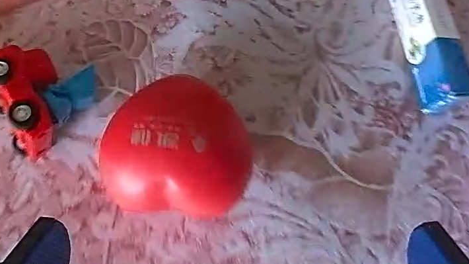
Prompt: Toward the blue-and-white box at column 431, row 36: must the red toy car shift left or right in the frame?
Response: right

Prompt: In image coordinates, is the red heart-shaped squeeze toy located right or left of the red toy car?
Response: right

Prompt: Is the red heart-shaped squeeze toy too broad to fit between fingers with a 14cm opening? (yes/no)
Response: No

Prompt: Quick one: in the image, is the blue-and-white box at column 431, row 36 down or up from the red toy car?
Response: up

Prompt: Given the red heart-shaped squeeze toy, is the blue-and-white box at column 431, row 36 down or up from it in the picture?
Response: up

